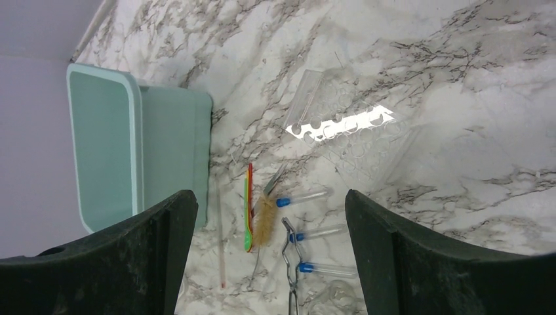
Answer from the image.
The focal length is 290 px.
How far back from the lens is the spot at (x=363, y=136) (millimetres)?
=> 323
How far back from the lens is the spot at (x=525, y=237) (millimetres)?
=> 249
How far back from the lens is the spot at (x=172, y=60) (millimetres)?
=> 514
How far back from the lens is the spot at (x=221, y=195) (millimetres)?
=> 492
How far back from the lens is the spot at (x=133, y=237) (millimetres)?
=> 86
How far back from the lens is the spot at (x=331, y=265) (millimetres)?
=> 377
